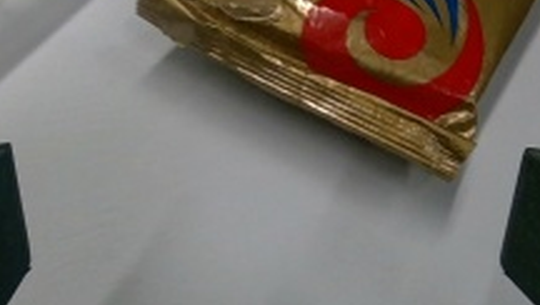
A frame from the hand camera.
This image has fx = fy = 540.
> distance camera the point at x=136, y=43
About 0.174m.
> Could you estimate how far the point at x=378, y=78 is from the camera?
About 0.149m.
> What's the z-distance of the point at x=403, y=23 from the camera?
About 0.156m.
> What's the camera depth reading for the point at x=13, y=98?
About 0.157m.
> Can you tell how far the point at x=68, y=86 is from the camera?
About 0.162m.
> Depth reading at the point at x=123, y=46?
About 0.172m.
